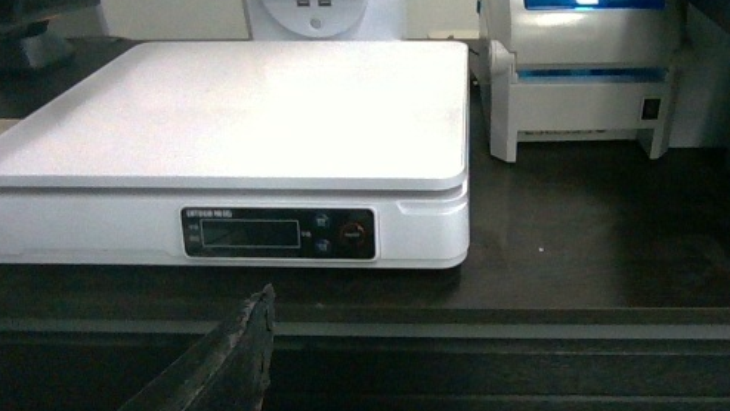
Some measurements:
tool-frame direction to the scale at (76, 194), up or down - down
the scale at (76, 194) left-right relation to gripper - left
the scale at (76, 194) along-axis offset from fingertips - 0.258 metres
